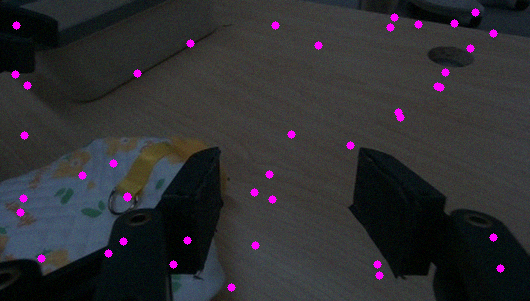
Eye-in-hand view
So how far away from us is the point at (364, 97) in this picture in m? 0.295 m
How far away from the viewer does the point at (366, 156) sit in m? 0.096 m
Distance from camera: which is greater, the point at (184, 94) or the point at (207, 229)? the point at (184, 94)
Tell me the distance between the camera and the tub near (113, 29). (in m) 0.317 m
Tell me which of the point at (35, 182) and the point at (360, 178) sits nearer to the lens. the point at (360, 178)
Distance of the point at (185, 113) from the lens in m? 0.309 m
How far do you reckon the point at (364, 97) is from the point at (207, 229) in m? 0.260 m
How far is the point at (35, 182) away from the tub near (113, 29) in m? 0.202 m
